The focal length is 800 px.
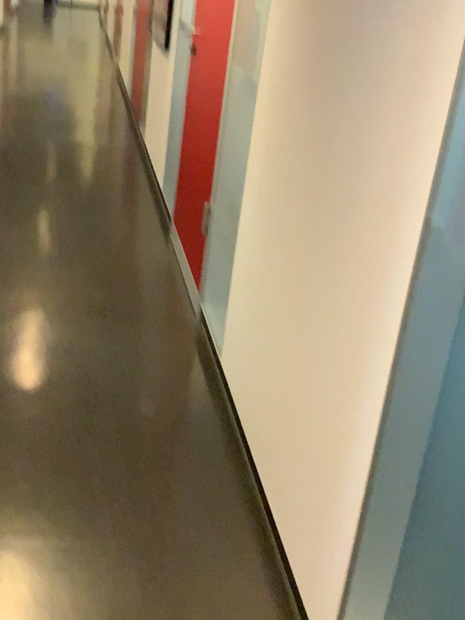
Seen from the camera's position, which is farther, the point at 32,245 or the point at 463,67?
the point at 32,245

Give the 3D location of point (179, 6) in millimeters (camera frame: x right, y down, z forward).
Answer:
(-269, -1563, 4035)

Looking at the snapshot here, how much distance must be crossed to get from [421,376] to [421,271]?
0.65 ft

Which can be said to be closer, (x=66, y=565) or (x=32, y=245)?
(x=66, y=565)

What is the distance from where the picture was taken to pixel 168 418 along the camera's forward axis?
2.64 m

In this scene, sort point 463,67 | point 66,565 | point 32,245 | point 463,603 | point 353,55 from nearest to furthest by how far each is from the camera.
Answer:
point 463,67
point 463,603
point 353,55
point 66,565
point 32,245

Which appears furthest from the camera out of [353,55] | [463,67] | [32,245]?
[32,245]

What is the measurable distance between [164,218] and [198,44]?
3.28ft

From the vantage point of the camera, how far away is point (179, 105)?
3862 millimetres

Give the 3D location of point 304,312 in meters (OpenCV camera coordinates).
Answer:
(0.17, 0.01, 1.91)

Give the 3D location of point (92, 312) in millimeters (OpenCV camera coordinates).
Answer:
(-568, 11, 3257)

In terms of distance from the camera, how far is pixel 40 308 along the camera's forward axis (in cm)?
322

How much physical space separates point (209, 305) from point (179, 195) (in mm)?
945

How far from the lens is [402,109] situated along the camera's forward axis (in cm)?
139

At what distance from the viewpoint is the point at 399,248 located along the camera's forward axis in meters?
1.40

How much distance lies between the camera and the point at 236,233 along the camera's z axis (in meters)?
2.66

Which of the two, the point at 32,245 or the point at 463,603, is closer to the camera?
the point at 463,603

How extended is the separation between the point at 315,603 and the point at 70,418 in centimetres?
106

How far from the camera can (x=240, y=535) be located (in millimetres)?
2165

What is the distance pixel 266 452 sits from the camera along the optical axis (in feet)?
6.96

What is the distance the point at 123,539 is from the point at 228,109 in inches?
61.9

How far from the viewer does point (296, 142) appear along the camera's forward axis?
201 cm

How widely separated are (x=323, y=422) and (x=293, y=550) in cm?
37
